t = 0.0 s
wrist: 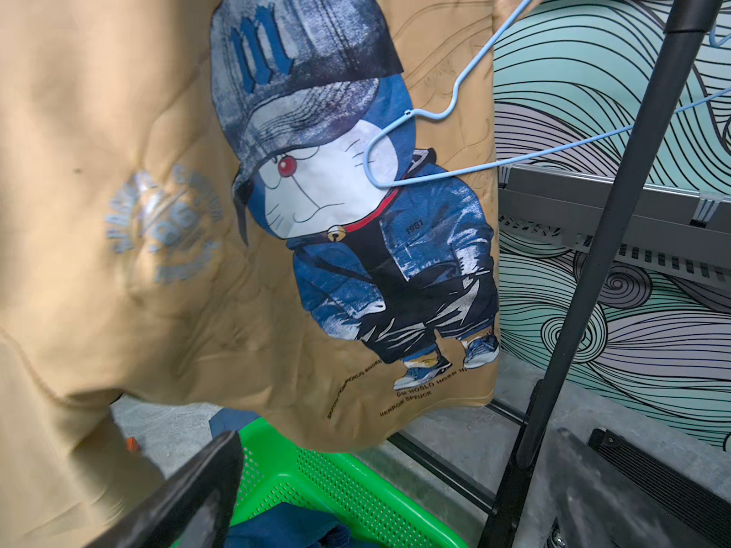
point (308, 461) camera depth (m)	0.49
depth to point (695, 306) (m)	0.45
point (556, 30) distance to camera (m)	0.44
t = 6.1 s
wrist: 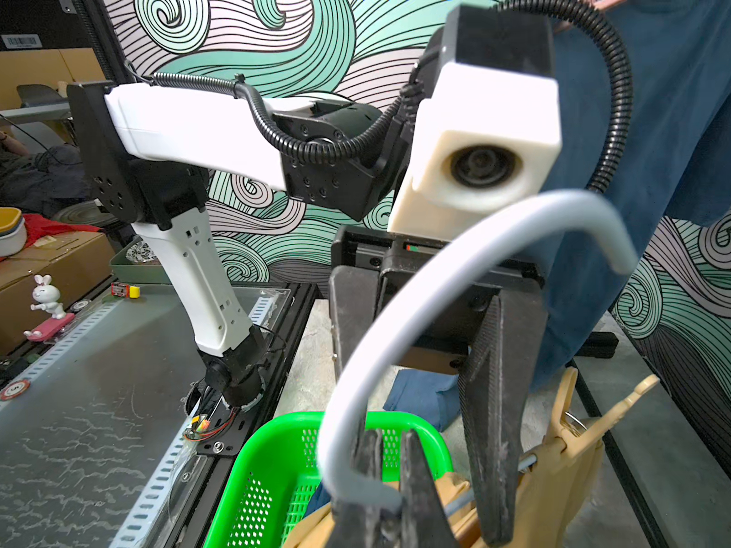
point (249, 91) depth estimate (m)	0.24
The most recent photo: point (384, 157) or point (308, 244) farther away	point (308, 244)
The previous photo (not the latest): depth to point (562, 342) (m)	0.34
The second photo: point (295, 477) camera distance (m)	0.46
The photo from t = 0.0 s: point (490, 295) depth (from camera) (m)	0.32
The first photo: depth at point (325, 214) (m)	0.28
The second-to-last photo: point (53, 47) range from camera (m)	0.11
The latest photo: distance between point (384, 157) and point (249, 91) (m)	0.12
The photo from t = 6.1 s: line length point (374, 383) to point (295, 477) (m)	0.49
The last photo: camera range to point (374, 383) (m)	0.05
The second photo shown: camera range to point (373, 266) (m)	0.15
